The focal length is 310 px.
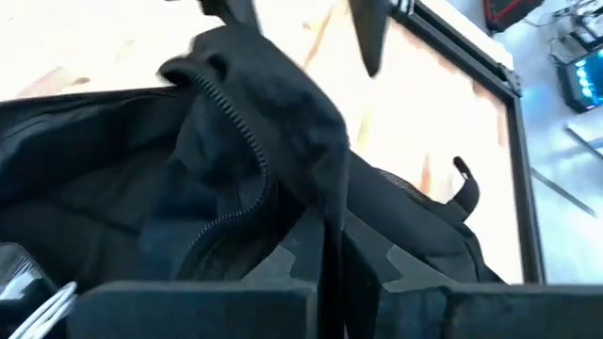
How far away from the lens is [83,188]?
22.6 cm

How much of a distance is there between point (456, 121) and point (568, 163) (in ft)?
9.239

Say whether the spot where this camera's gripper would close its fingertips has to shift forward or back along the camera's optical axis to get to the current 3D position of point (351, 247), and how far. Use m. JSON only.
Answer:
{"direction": "back", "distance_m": 0.033}

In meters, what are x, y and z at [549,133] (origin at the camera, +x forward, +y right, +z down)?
(2.568, 2.125, -0.315)

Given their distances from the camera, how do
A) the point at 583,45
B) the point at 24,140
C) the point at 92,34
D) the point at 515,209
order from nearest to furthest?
the point at 24,140, the point at 92,34, the point at 515,209, the point at 583,45

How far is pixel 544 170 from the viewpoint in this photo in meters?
2.276

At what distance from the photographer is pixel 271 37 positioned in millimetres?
383

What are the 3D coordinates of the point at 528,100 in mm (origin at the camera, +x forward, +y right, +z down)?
(2624, 1983, -608)

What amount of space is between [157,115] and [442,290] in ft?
0.814

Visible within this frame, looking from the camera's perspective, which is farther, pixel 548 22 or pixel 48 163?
pixel 548 22

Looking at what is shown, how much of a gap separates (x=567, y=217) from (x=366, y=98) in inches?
100.99

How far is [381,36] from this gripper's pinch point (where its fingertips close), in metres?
0.135

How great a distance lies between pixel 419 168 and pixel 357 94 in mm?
133

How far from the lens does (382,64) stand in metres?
0.473

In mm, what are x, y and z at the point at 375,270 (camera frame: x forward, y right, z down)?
(63, 16, 21)

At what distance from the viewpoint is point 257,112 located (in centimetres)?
12.0

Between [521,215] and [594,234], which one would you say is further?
[594,234]

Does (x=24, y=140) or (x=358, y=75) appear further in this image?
(x=358, y=75)

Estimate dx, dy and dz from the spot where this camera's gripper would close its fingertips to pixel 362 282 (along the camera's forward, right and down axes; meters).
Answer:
(-0.039, 0.004, 0.007)

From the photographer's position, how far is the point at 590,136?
2.884 meters

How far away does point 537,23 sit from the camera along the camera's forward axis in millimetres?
3466

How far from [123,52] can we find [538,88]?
11.653ft

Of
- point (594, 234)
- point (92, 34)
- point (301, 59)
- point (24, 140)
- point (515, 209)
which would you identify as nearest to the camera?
point (24, 140)

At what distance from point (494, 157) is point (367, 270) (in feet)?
1.852

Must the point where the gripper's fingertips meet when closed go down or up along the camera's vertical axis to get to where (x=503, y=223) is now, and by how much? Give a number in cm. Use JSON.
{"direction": "down", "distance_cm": 6.4}

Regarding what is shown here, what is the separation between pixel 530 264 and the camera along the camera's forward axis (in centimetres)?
44.5

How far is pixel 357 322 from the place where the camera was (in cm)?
7.5
